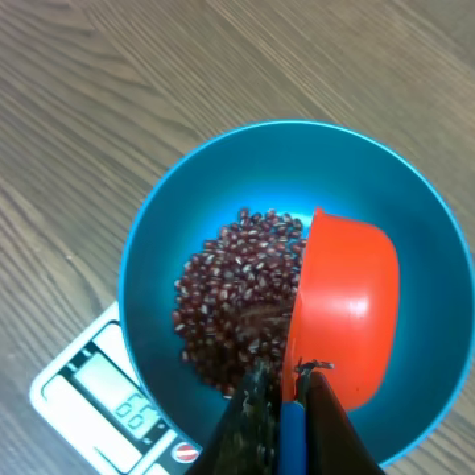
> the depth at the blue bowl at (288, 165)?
Roughly 9.6 inches
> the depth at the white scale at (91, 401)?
Roughly 9.4 inches
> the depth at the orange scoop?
Roughly 4.7 inches
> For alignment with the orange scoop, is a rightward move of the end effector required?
Yes
